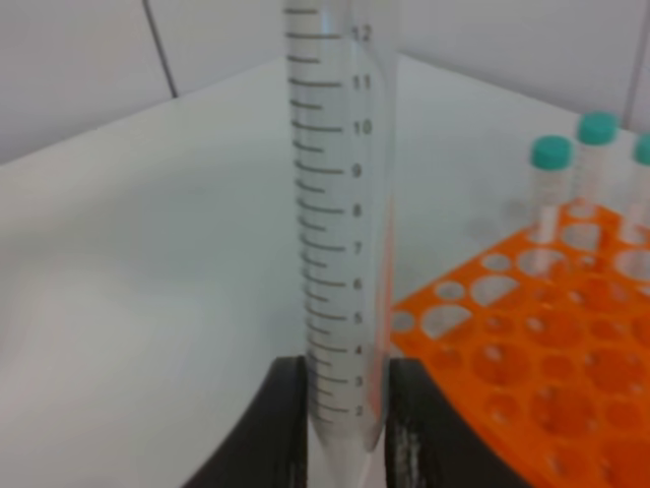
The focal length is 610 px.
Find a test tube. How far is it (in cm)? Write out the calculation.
Location: (599, 126)
Edge pixels: (576, 217), (602, 112)
Apparent size = √((602 - 576)² + (217 - 112)²) = 108 px
True size ≈ 6.4 cm
Distance = focal length × true size / apparent size = 610 × 6.4 / 108 = 36.1 cm
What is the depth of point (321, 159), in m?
0.095
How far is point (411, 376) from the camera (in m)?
0.105
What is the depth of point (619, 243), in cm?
35.3
